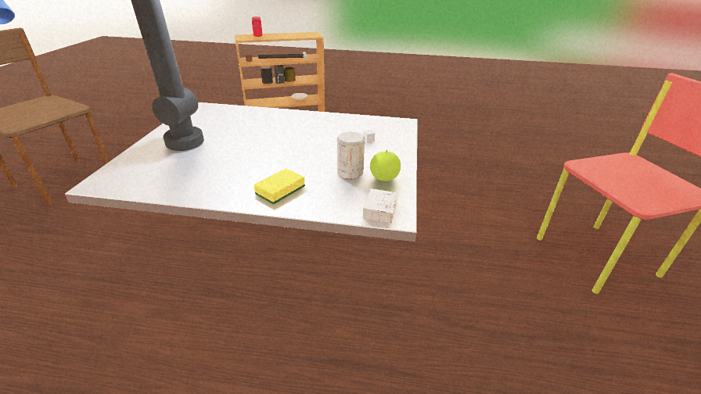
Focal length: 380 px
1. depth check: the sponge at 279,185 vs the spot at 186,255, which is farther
spot at 186,255
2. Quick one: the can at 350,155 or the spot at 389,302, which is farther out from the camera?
spot at 389,302
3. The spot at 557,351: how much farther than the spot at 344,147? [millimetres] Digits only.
497
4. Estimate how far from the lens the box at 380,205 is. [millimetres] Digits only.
869
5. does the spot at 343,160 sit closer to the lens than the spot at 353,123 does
Yes
